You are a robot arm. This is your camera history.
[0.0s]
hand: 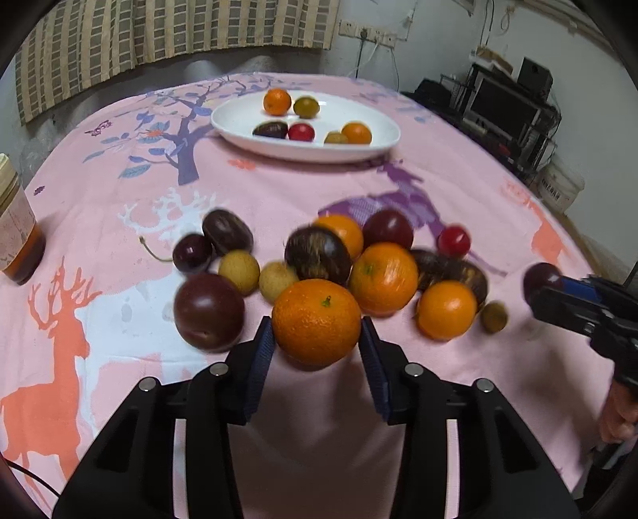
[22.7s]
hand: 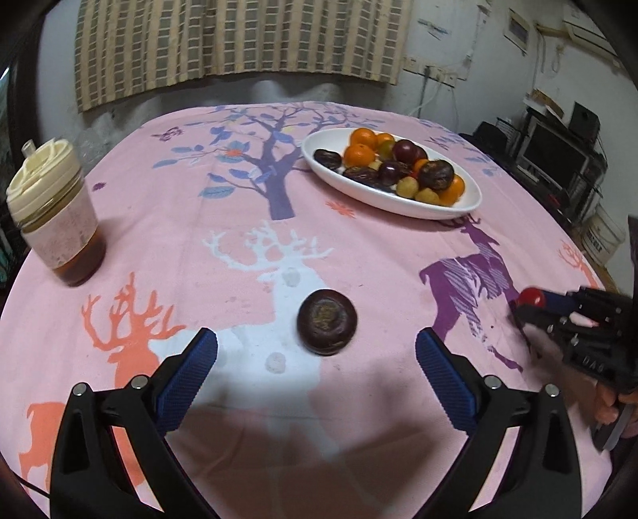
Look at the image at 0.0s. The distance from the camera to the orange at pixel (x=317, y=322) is 0.10 m.
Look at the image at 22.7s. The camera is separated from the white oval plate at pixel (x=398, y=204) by 0.22 m.
